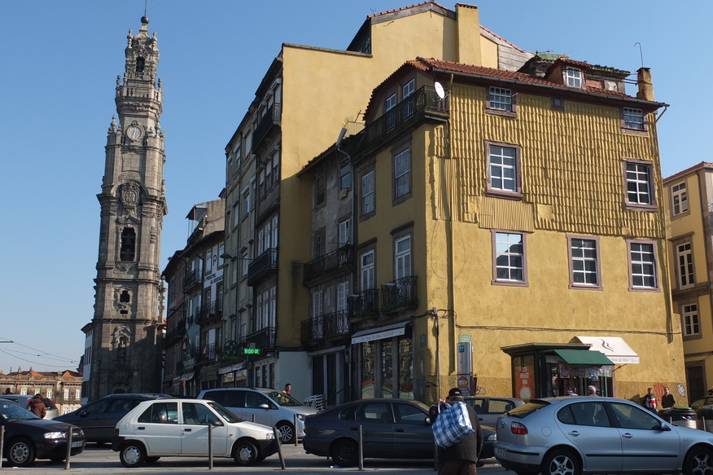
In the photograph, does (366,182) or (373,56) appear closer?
(366,182)

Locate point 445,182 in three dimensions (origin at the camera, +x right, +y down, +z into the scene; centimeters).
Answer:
(303, -185, 2689)

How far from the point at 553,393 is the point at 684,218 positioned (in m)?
19.4

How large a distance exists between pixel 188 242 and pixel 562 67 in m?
45.0

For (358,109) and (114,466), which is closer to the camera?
(114,466)

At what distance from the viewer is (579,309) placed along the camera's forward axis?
2756 cm

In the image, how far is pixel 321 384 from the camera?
1339 inches

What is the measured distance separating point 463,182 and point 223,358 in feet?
69.4

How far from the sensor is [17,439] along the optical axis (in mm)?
17468

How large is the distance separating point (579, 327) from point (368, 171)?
999cm

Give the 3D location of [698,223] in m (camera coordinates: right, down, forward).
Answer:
(16.99, -0.69, 38.83)

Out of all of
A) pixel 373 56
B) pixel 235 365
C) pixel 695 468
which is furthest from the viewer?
pixel 235 365

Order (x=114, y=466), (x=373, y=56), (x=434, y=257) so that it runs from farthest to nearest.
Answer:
(x=373, y=56) → (x=434, y=257) → (x=114, y=466)

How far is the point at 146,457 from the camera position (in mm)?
16755

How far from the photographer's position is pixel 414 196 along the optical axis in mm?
27138

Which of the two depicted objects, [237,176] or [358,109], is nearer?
[358,109]

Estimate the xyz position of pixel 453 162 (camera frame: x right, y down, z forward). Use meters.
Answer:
(3.34, -2.57, 27.15)

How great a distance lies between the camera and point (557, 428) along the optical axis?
1260 cm

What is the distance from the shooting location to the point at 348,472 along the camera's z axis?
1536 centimetres

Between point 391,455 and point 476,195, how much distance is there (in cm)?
1282

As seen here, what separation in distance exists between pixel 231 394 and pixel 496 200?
37.9 ft

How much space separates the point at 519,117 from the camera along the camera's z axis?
28707mm

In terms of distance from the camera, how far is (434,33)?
3690cm
